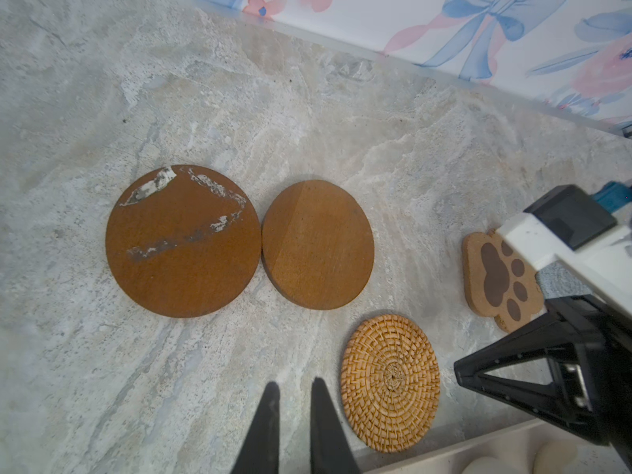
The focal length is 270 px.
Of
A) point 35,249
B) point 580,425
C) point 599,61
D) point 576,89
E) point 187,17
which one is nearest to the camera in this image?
point 35,249

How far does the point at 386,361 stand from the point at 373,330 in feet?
0.09

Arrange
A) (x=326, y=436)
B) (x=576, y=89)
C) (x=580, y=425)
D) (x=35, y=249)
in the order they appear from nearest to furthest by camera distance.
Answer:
(x=326, y=436), (x=35, y=249), (x=580, y=425), (x=576, y=89)

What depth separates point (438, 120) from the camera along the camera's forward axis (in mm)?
355

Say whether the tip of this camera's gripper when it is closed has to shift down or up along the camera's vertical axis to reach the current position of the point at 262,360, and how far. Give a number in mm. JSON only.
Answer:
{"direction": "down", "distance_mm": 39}

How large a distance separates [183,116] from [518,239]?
0.27 metres

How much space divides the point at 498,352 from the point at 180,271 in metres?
0.24

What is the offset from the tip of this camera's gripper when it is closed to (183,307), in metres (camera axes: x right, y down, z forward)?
(-0.086, -0.006, 0.089)

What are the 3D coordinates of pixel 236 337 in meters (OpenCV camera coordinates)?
(-0.063, 0.074, 0.202)

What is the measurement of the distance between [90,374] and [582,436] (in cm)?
31.4

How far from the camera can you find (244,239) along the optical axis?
21.1 centimetres

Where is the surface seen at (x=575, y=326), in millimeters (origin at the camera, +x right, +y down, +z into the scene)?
(164, 54, 185)

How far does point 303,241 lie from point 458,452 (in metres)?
0.23

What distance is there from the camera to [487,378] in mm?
217

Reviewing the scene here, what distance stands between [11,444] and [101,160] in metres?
0.18

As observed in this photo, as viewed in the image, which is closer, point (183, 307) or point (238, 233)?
point (183, 307)

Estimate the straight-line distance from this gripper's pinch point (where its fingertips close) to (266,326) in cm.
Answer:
12.7

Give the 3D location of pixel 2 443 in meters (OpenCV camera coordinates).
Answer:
(-0.183, 0.113, 0.135)

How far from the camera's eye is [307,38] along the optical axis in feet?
1.00

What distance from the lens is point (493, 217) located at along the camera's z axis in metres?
0.36

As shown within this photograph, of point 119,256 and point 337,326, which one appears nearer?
point 119,256

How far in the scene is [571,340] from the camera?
0.582 feet

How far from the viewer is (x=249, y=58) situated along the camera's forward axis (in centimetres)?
26.1

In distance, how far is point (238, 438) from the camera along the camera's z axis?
18.7 centimetres

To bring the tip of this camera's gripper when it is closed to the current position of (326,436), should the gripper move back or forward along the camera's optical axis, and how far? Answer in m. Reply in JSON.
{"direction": "back", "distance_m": 0.025}

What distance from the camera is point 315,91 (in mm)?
285

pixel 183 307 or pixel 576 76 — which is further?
pixel 576 76
